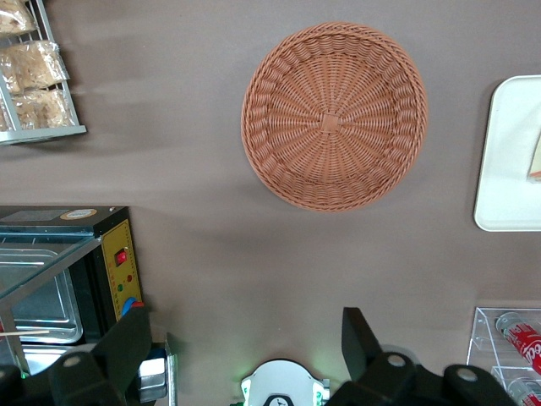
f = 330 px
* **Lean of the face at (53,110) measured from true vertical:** 83 deg
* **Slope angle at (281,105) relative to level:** 3 deg
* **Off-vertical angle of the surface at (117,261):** 1 deg
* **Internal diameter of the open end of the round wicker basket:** 11 inches
